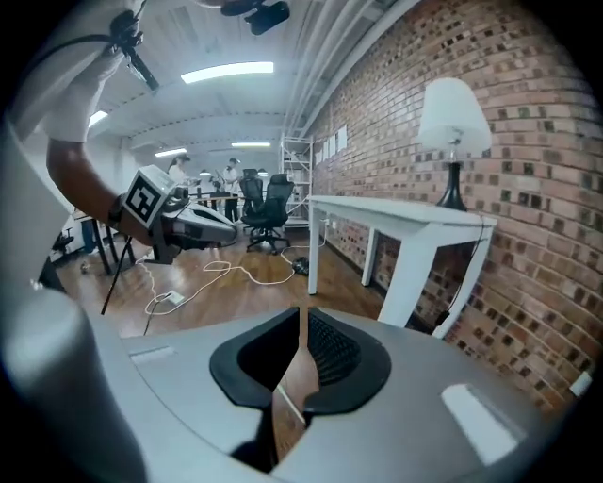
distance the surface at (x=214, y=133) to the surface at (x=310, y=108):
3.16 metres.
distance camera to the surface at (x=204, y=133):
3.33 metres.
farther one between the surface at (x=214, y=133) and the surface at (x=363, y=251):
The surface at (x=214, y=133).
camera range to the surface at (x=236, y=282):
1.20 metres.
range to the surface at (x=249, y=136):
3.92 metres.
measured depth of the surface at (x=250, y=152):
4.51 metres.
